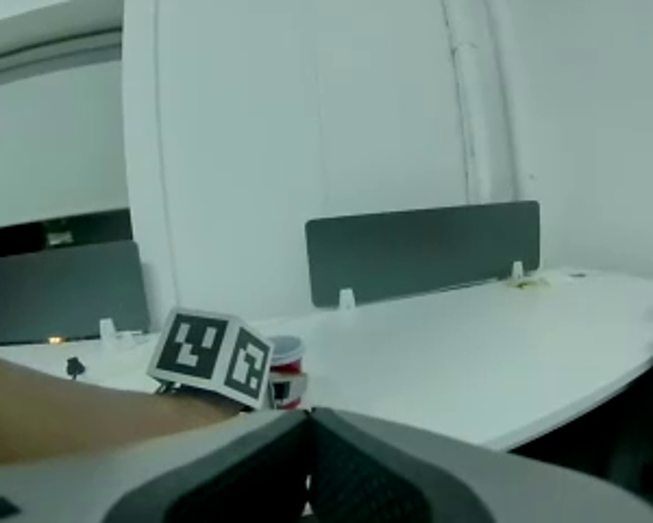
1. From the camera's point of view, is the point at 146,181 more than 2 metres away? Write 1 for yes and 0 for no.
0
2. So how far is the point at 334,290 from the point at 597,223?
0.908 metres
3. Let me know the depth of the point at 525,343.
0.565 metres
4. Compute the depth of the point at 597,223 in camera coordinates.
0.924 metres
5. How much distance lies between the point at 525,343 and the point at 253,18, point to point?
1.105 metres
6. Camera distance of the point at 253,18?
0.841 metres
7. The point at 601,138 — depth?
0.853 metres
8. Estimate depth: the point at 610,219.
0.882 metres
